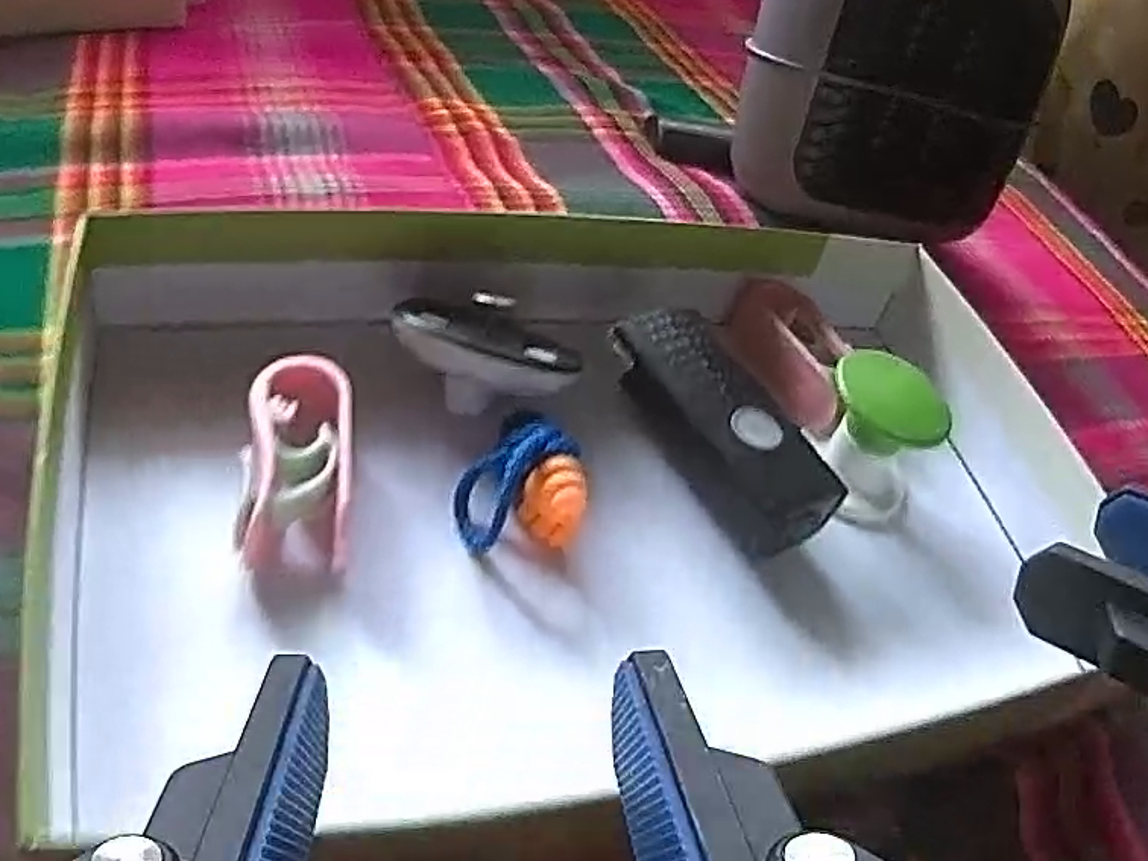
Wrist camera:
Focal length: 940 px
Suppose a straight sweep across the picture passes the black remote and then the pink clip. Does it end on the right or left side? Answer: Left.
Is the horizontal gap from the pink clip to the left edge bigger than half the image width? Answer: No.
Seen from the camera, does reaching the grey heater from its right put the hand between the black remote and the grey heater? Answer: No.
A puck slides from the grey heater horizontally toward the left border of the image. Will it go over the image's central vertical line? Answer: Yes.
